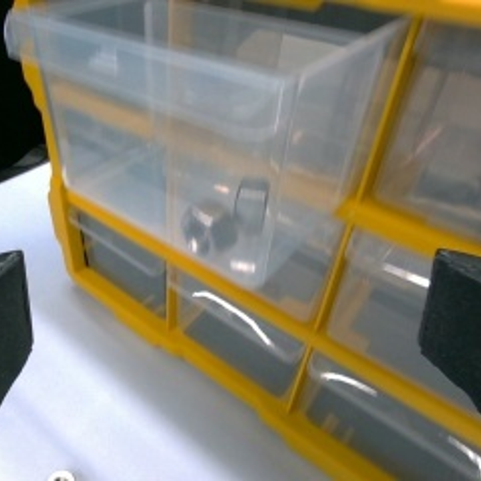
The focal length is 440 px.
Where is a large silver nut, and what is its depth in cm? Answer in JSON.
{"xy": [209, 225], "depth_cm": 16.1}
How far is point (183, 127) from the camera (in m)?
0.145
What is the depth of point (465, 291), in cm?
8.2
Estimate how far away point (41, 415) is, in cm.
34.5
